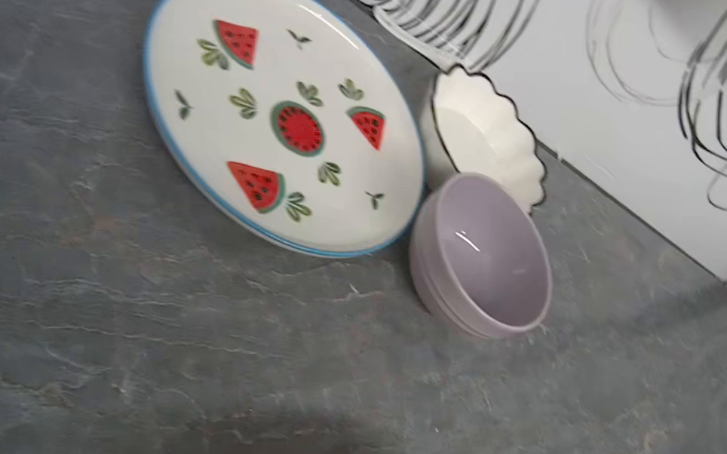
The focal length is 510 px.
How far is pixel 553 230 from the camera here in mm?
527

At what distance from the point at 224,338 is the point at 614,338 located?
418mm

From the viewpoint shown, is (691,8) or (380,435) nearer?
(380,435)

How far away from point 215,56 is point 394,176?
147 mm

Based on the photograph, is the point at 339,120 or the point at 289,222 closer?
the point at 289,222

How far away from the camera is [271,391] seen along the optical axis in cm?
28.6

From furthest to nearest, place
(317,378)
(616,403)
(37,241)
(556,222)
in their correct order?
(556,222) → (616,403) → (317,378) → (37,241)

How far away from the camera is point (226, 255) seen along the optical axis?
309mm

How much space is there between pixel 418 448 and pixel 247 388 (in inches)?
4.80

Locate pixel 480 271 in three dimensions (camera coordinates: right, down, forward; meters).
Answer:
(0.095, 0.035, 0.391)

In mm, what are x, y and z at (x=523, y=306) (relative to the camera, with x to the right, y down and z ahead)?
(121, 57, 363)

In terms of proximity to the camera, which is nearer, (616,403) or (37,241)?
(37,241)

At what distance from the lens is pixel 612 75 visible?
0.560m

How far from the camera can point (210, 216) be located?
1.029 feet

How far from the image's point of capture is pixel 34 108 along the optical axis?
286 millimetres

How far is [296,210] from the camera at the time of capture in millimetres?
340

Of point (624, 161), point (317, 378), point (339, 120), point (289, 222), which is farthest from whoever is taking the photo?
point (624, 161)

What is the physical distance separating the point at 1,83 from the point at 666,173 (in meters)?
0.693

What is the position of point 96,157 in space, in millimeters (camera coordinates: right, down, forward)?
(-141, -33, 292)

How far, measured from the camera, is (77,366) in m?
0.243

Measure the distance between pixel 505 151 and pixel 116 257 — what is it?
35.8 centimetres

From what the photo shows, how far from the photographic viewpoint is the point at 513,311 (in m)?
0.361

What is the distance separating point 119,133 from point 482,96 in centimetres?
31.4
